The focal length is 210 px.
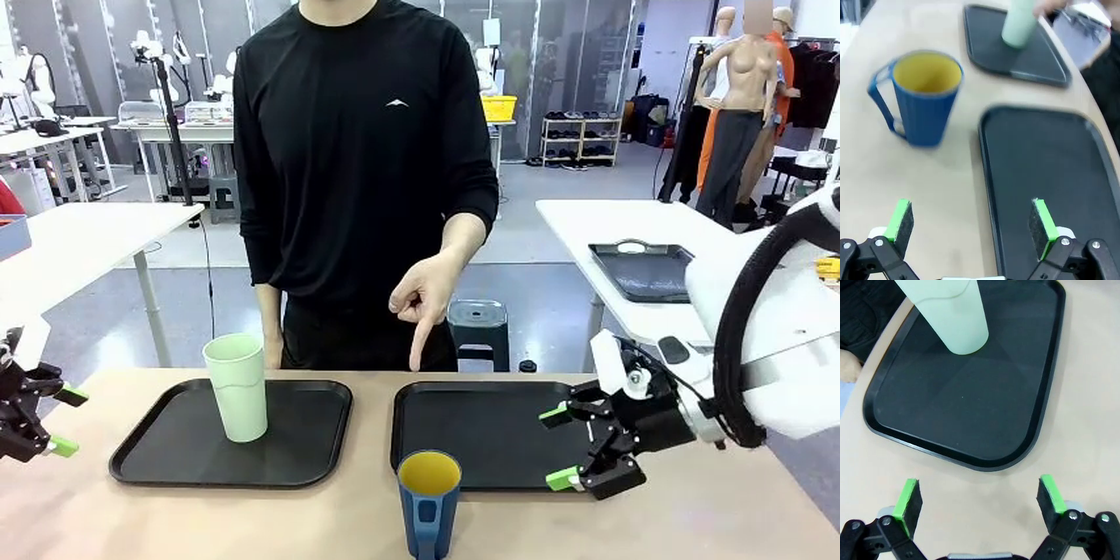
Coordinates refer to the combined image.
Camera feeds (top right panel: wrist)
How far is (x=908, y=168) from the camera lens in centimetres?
27.4

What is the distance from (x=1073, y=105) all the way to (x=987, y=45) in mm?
246

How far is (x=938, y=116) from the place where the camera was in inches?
9.03

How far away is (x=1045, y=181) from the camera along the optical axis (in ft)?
1.028

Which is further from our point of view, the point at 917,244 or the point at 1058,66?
the point at 1058,66

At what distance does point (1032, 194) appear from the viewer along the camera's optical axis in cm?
29.6

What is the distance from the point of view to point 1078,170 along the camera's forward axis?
342 millimetres

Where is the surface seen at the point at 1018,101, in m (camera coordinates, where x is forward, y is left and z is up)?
(0.395, -0.073, 0.073)

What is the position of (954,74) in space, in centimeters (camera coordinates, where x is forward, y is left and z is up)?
(23.9, 2.9, 7.7)

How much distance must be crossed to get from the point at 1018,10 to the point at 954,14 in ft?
0.689

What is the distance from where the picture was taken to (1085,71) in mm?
589

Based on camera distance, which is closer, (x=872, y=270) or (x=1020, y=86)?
(x=872, y=270)

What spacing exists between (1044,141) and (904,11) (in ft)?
1.665

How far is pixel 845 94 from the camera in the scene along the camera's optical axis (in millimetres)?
311

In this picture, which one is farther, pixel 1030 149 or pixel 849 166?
pixel 1030 149

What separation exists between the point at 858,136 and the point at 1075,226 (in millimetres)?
357

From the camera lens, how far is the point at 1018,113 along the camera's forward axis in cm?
37.3
